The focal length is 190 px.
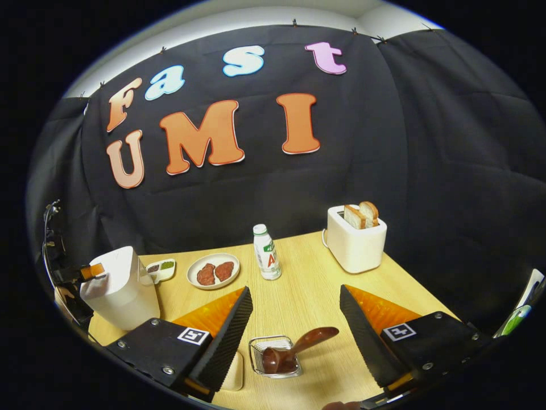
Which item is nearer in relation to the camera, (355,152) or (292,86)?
(292,86)

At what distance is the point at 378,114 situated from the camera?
66.7cm

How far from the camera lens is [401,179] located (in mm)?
766

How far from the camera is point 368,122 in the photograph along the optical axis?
68.1 cm

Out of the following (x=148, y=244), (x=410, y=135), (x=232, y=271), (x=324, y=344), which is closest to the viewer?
(x=324, y=344)

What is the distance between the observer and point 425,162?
60.5cm

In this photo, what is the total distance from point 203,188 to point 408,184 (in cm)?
98.4

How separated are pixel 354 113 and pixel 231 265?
2.879 feet

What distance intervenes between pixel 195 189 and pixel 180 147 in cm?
22.3

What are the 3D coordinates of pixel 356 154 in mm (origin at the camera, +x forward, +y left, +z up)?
(730, -369, 261)

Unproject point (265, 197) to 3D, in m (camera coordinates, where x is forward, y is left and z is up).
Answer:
(0.772, 0.033, 0.034)

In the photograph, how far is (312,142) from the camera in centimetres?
70.6

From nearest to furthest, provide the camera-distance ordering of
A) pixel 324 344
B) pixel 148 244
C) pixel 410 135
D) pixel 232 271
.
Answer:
pixel 324 344
pixel 232 271
pixel 410 135
pixel 148 244

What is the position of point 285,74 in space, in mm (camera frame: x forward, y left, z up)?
(600, -33, 644)

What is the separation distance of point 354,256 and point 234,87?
0.83m

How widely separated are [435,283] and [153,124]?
160.3 cm

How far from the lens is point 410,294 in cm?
30.3

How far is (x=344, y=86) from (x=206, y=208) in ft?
2.95

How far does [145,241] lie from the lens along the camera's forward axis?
32.74 inches

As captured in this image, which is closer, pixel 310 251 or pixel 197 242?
pixel 310 251

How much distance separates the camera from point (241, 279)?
52.4 centimetres

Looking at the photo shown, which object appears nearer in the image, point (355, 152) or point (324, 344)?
point (324, 344)

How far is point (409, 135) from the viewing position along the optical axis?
65.9 centimetres
